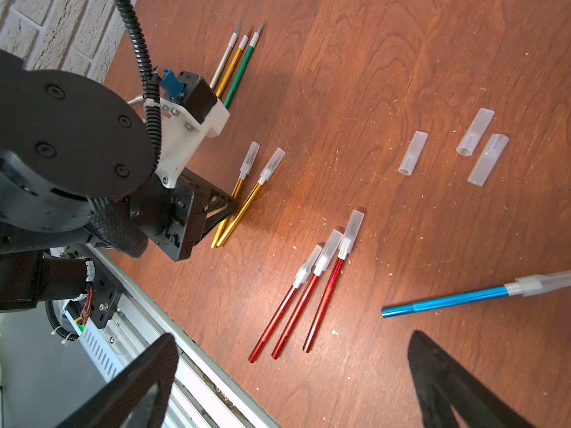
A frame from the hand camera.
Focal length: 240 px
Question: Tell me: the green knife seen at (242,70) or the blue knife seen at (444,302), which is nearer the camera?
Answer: the blue knife

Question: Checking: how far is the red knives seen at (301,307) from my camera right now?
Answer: 0.249m

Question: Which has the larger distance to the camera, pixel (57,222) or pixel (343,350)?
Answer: pixel (343,350)

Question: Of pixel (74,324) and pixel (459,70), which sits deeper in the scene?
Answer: pixel (74,324)

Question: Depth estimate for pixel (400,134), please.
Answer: 0.237m

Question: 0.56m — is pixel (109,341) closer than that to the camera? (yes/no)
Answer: yes

